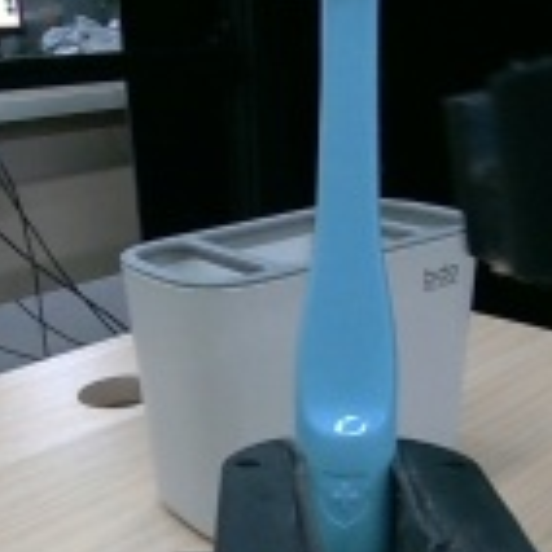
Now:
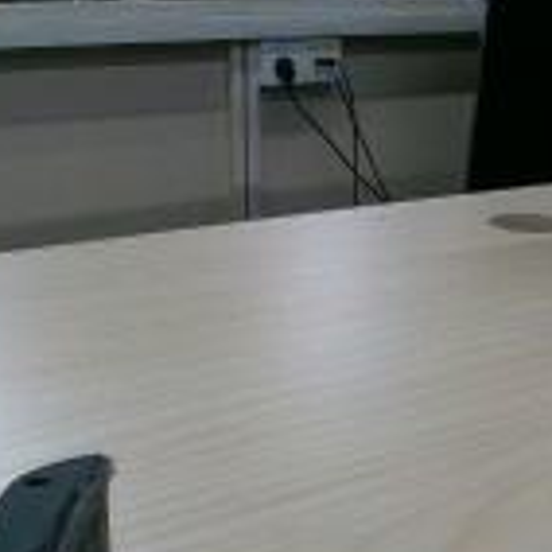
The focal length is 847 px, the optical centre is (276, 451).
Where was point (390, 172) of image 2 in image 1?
[67, 252]
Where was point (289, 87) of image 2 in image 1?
out of view
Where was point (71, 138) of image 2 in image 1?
out of view
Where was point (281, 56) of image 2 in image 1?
out of view
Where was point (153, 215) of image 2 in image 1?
out of view
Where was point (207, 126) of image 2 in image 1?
out of view
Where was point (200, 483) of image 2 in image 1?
out of view
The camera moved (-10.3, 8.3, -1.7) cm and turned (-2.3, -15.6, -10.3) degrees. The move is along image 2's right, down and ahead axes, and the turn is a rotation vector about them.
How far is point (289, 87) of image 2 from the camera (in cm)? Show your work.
Match in image 1: out of view, so can't triangulate
Estimated depth ≈ 164.5 cm
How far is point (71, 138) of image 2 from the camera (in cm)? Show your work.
Match in image 1: out of view, so can't triangulate
Estimated depth ≈ 152.3 cm
